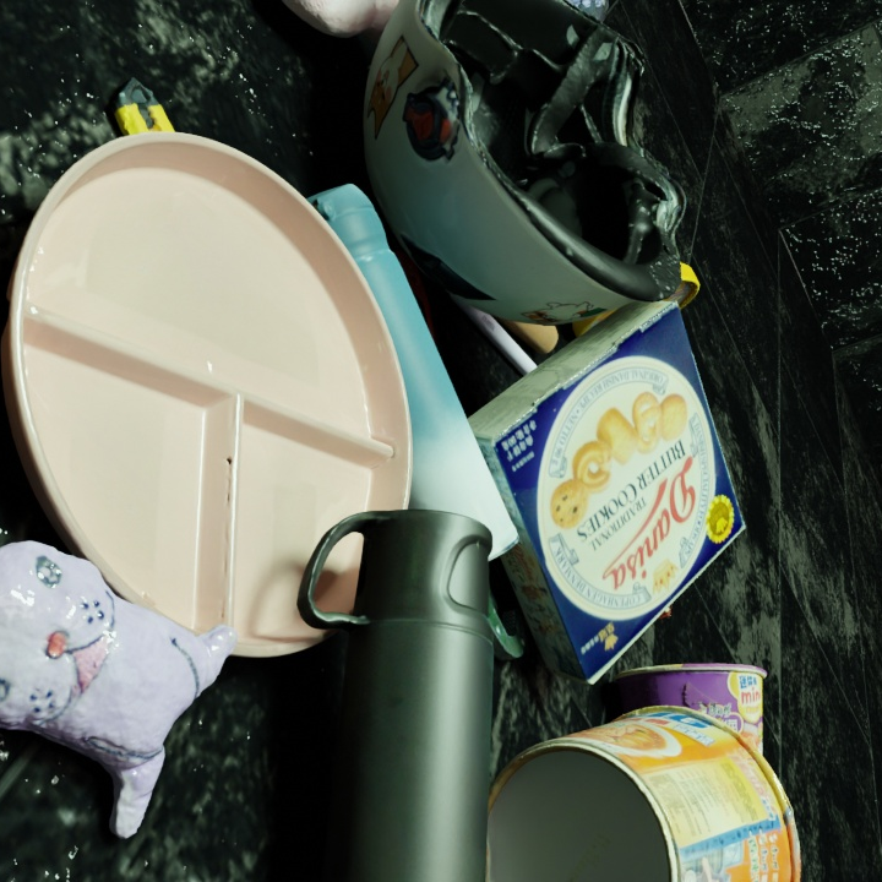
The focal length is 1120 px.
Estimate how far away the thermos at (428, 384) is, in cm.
62.0
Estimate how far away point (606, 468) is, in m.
0.700
